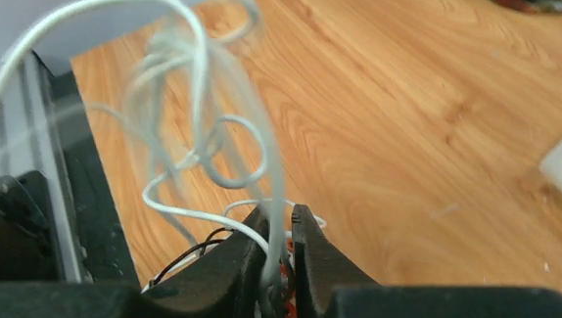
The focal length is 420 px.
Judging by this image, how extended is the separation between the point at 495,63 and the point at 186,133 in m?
0.287

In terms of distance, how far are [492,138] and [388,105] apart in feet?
0.293

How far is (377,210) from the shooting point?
303 millimetres

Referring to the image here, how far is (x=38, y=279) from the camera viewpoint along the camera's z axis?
297mm

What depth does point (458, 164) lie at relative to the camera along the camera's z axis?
0.314 m

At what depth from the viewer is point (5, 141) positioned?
1.396 feet

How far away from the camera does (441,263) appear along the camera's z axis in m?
0.271

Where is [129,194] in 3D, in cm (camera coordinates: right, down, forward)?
(-12.5, 2.9, 35.6)

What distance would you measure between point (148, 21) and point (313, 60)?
24.0cm

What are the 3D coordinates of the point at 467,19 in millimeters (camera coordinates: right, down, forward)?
(187, -140, 413)

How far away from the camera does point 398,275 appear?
0.272 metres

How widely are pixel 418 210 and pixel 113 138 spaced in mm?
282

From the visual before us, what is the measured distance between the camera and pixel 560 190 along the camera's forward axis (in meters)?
0.260

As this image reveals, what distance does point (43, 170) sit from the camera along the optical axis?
1.286 feet

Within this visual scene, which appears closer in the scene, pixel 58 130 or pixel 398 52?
pixel 398 52

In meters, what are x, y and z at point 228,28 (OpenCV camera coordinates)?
(-0.058, -0.145, 0.472)

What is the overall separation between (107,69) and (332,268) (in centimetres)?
44.7

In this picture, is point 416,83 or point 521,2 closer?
point 416,83

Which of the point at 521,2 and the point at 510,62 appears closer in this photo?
the point at 510,62

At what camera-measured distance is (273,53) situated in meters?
0.435

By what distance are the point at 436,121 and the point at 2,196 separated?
36.3cm

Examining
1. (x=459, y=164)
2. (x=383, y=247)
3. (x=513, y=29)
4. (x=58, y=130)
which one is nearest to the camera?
(x=383, y=247)

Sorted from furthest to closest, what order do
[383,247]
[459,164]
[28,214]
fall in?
[28,214] → [459,164] → [383,247]
